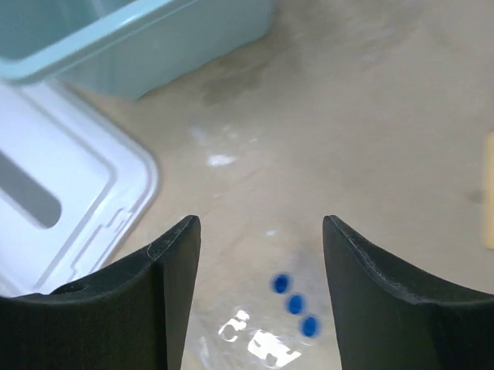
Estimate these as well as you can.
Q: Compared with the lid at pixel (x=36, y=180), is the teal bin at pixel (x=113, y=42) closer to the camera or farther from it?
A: closer
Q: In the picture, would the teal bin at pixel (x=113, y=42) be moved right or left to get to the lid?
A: left
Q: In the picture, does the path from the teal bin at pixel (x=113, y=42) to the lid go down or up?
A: down
